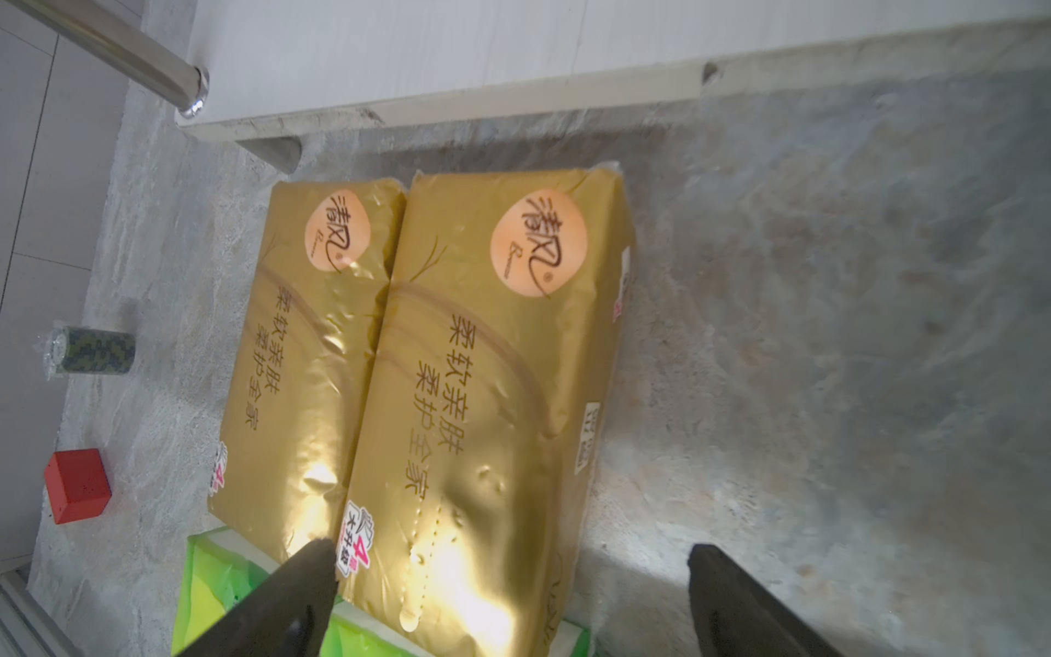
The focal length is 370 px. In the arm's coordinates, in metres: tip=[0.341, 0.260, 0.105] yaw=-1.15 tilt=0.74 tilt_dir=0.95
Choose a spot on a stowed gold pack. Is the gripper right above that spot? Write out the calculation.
Stowed gold pack: at (330, 234)
Where the gripper would land: (543, 531)
Gap right in the image ≈ -0.088 m
Gap up in the image ≈ 0.103 m
Image right, in the arm's axes = (cos(yaw), sin(yaw)) = (cos(-1.15), sin(-1.15)) = (0.408, -0.913)
Image up, in the arm's axes = (-sin(yaw), cos(yaw)) = (0.913, 0.408)
Move = gap right * image right + gap up * image up = -0.088 * (0.408, -0.913) + 0.103 * (0.913, 0.408) = (0.058, 0.122) m
New position = tip + move = (0.341, 0.260) + (0.058, 0.122) = (0.399, 0.382) m
Distance to move = sqrt(0.058^2 + 0.122^2) = 0.135 m
Lined up (within 0.02 m)? 0.135 >= 0.02, so no
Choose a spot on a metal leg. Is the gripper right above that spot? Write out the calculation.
Metal leg: at (151, 62)
Where the gripper would land: (543, 531)
Gap right in the image ≈ -0.226 m
Gap up in the image ≈ 0.219 m
Image right, in the arm's axes = (cos(yaw), sin(yaw)) = (cos(-1.15), sin(-1.15)) = (0.408, -0.913)
Image up, in the arm's axes = (-sin(yaw), cos(yaw)) = (0.913, 0.408)
Move = gap right * image right + gap up * image up = -0.226 * (0.408, -0.913) + 0.219 * (0.913, 0.408) = (0.108, 0.296) m
New position = tip + move = (0.341, 0.260) + (0.108, 0.296) = (0.449, 0.556) m
Distance to move = sqrt(0.108^2 + 0.296^2) = 0.315 m
Lined up (within 0.02 m)? 0.315 >= 0.02, so no
